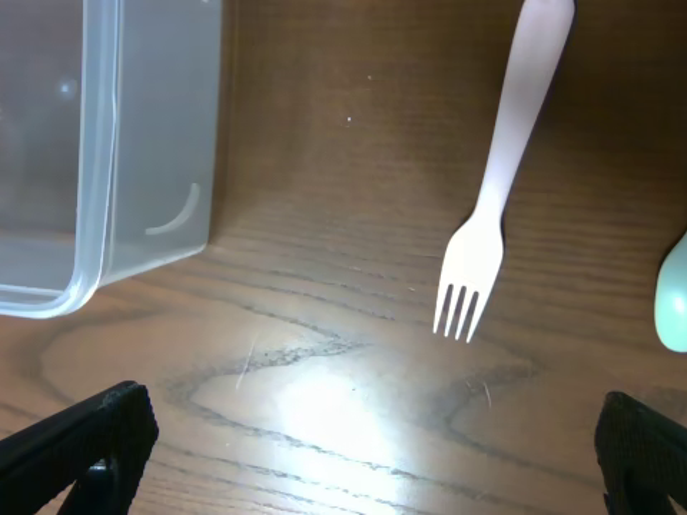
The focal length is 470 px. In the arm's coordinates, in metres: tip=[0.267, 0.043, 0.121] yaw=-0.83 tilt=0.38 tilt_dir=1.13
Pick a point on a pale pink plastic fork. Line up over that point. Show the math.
Pale pink plastic fork: pixel (494, 215)
Spot straight below the gripper: (409, 306)
Gap right in the picture ≈ 0.038 m
Gap up in the picture ≈ 0.045 m
Picture right, in the arm's axes = (cos(yaw), sin(yaw)) = (cos(-0.83), sin(-0.83)) = (0.675, -0.738)
Picture up, in the arm's axes = (-sin(yaw), cos(yaw)) = (0.738, 0.675)
Move = gap right · picture right + gap up · picture up = 0.038 · (0.675, -0.738) + 0.045 · (0.738, 0.675) = (0.059, 0.002) m
New position = tip + move = (0.267, 0.043) + (0.059, 0.002) = (0.326, 0.045) m
Length of the move = √(0.059² + 0.002²) = 0.059 m
Lined up to begin with (within 0.02 m)? 0.059 ≥ 0.02, so no
